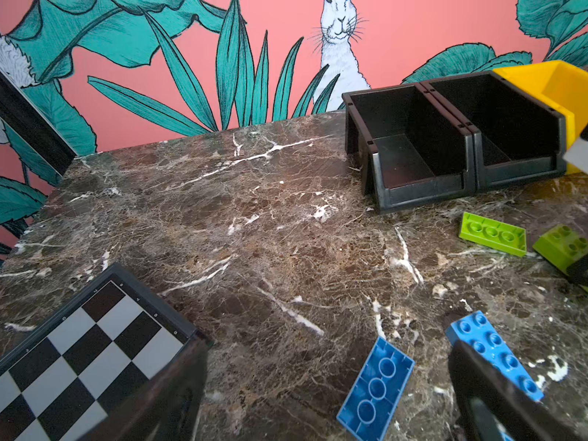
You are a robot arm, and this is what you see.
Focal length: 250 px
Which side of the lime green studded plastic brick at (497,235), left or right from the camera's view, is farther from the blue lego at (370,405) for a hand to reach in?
right
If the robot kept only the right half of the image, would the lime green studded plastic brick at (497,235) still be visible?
yes
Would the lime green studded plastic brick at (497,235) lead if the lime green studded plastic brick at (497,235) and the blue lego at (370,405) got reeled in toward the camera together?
no
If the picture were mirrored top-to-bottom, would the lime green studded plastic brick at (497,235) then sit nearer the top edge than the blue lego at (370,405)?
no
